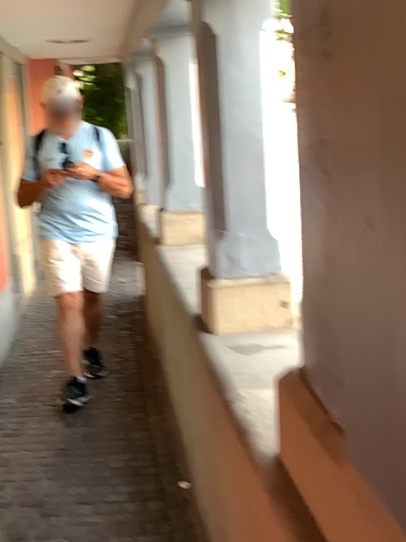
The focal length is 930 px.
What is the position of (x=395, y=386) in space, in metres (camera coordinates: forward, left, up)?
(1.17, -0.24, -0.14)

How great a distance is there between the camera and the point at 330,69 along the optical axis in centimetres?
141

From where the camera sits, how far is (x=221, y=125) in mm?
2975

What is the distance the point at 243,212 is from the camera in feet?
10.0

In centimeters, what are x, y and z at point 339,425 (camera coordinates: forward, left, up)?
(155, -22, -26)

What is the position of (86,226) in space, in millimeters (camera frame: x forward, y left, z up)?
(4668, 587, 228)

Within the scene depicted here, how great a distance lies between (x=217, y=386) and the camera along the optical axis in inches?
107

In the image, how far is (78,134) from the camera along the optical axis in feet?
15.3

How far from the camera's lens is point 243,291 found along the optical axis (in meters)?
3.08

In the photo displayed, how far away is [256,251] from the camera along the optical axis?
3028mm

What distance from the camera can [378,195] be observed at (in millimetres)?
1171

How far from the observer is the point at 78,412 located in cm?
441
